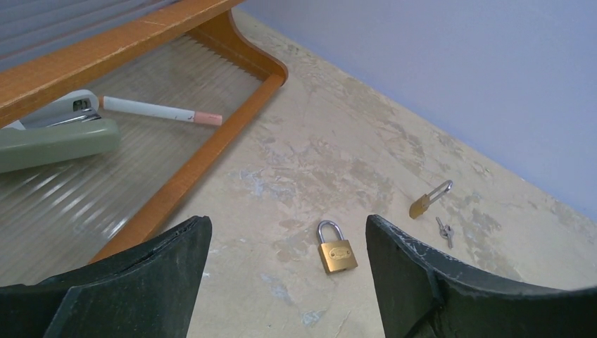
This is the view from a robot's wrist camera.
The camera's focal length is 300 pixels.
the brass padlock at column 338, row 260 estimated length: 6 centimeters
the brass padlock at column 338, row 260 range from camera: 32 centimeters
